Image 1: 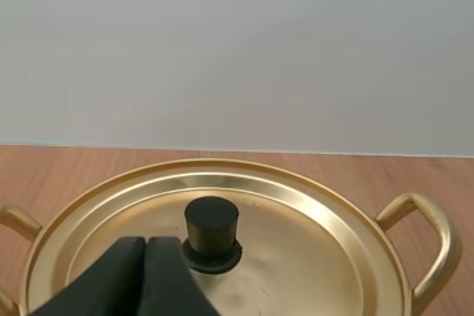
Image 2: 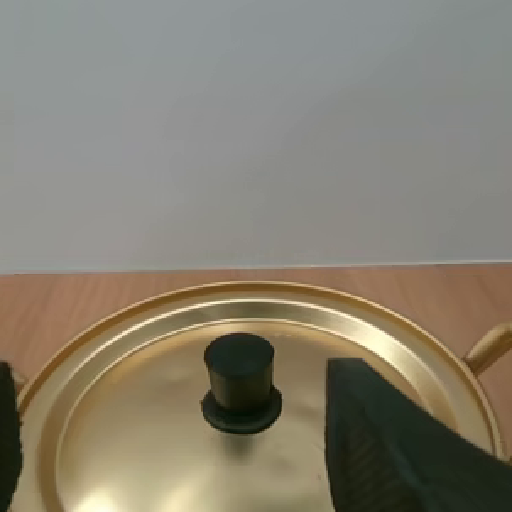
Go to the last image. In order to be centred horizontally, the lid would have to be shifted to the right.
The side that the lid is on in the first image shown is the right.
